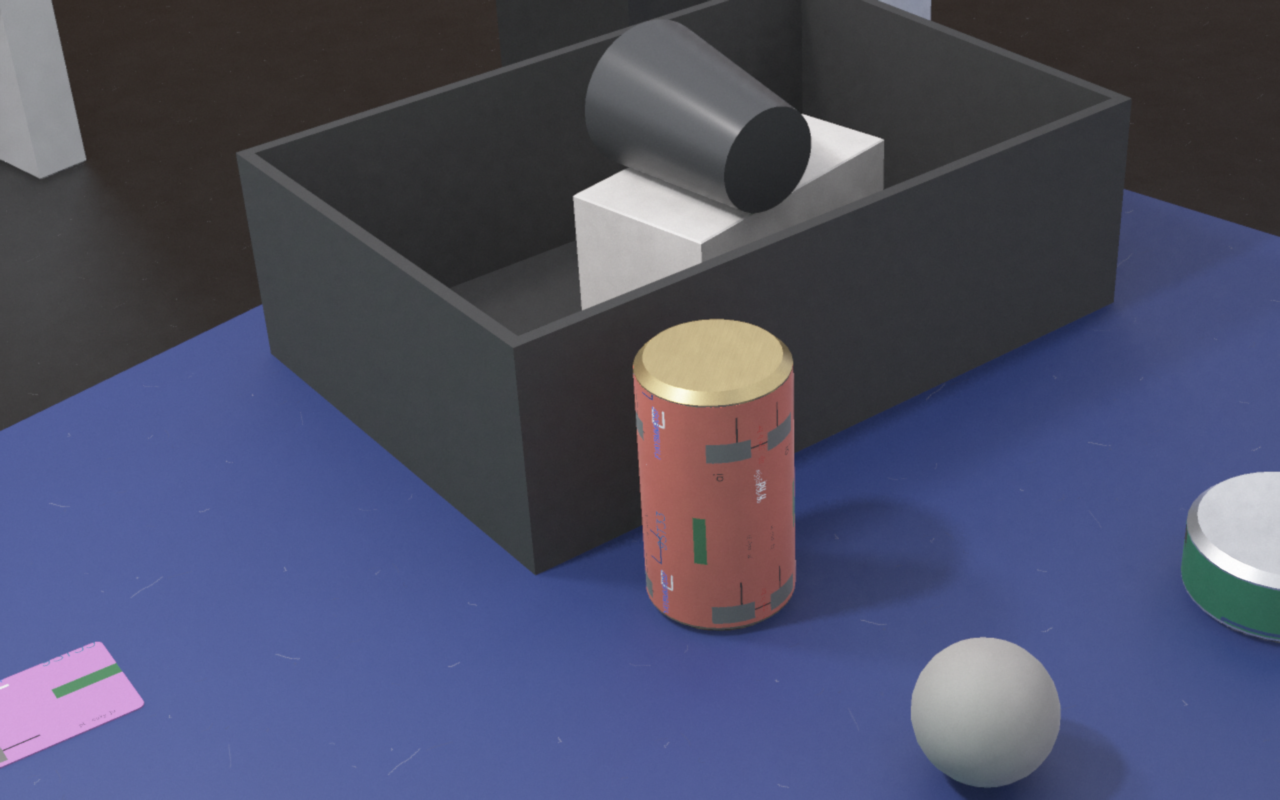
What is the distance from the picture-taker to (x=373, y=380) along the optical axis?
96.9 centimetres

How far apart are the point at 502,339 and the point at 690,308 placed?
9.5cm

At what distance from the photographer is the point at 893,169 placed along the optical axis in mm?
1179

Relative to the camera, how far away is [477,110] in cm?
108.3

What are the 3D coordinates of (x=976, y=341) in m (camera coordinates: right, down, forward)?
(0.174, -0.030, 1.017)

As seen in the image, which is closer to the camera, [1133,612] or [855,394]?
[1133,612]

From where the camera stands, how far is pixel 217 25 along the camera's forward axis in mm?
3225

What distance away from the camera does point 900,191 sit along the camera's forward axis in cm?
93.6

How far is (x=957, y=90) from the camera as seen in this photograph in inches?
43.62

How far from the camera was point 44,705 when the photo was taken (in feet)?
2.732

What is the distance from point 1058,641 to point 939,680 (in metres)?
0.112

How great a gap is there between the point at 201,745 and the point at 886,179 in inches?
22.53

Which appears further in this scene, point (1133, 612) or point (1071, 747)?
point (1133, 612)

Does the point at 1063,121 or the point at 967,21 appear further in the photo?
the point at 967,21

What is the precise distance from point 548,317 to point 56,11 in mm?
2493

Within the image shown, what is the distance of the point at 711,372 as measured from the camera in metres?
0.801

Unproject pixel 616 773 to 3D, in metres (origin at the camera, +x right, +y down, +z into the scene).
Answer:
(-0.009, 0.148, 0.781)

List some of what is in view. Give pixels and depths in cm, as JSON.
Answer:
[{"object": "cup", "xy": [695, 119], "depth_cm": 98.2}, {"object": "ball", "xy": [985, 712], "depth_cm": 73.1}]
